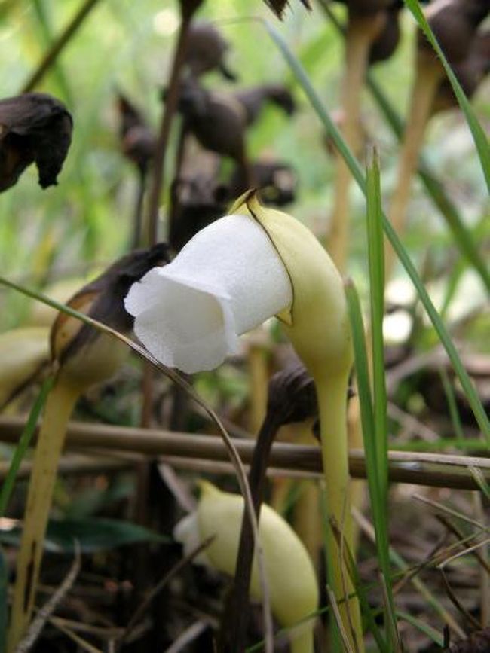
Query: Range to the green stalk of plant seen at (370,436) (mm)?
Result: roughly 165mm
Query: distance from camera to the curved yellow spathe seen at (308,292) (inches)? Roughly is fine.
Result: roughly 6in
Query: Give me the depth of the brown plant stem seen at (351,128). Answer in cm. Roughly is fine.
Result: roughly 26cm
